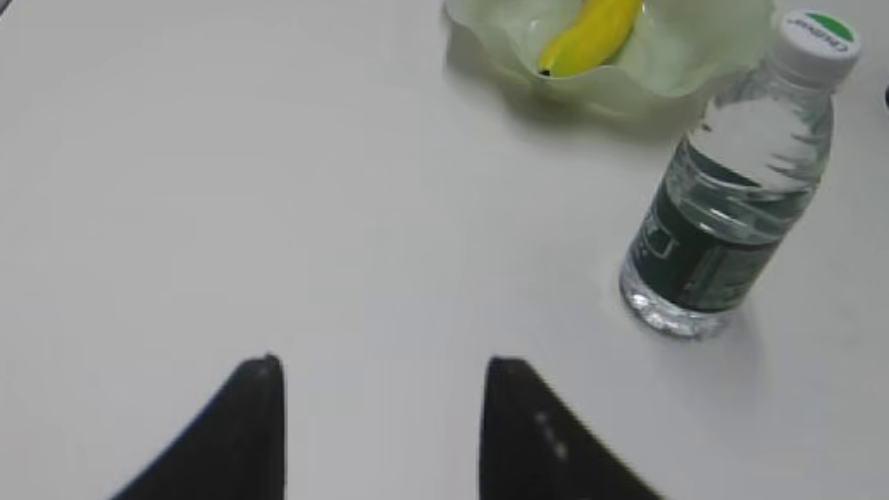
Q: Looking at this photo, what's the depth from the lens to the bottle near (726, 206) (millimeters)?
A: That's 366 mm.
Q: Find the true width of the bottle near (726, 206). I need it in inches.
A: About 2 in across.
